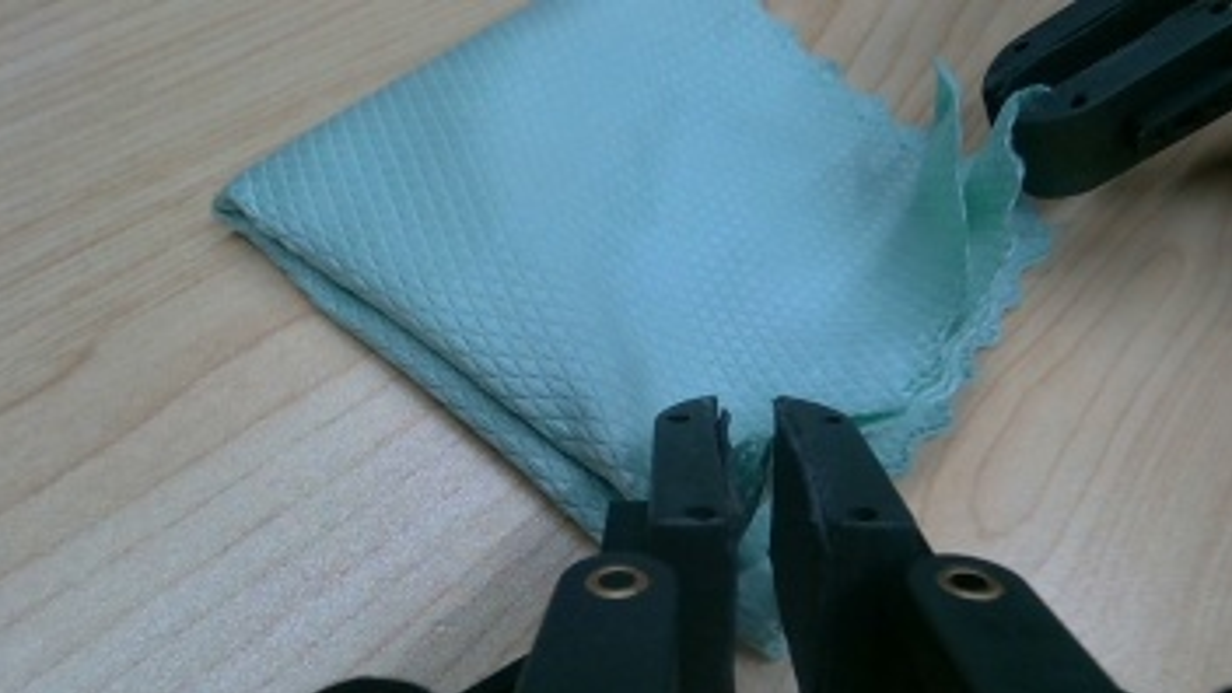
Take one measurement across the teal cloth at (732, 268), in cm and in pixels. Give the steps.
Real size ≈ 12.0 cm
Endpoints: (463, 45), (929, 432)
Apparent size = √((929 - 463)² + (432 - 45)²) = 606 px
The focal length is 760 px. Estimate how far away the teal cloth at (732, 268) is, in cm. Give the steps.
Depth = focal length · real size / apparent size = 760 · 12.0 / 606 = 15.0 cm
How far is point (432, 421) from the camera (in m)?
0.125
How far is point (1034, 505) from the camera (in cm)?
13.8
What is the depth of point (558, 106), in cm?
15.5
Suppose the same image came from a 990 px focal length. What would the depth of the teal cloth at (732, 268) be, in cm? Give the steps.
Depth = focal length · real size / apparent size = 990 · 12.0 / 606 = 19.6 cm
